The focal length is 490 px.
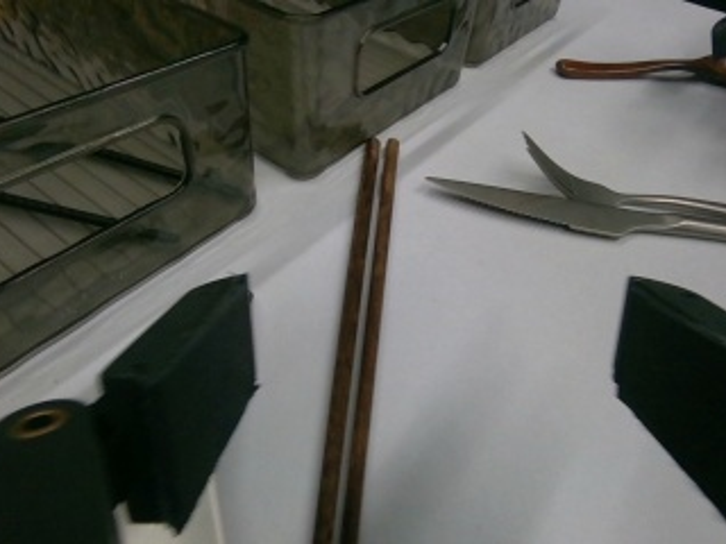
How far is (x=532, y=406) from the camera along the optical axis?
172 millimetres

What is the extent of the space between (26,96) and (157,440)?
273 mm

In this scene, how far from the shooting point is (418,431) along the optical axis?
0.16 m

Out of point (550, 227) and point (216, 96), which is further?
point (550, 227)

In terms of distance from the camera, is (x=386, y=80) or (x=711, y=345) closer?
(x=711, y=345)

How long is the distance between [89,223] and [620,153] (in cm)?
27.8

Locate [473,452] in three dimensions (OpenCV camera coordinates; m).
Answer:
(0.036, 0.059, 0.160)

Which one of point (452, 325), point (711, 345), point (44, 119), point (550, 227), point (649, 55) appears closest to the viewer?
point (711, 345)

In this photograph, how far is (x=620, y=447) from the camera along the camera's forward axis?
16.4 cm

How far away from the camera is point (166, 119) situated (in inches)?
6.36

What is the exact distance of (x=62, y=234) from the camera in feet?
0.67

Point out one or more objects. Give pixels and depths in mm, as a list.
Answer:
- chopsticks [366, 316]: 191 mm

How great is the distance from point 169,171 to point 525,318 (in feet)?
0.56

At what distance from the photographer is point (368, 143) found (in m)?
0.26

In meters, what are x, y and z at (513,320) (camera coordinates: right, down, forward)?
(0.061, 0.020, 0.196)

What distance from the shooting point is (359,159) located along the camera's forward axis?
256 mm

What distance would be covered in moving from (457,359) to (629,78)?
0.932 ft

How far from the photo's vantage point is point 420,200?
0.784 feet
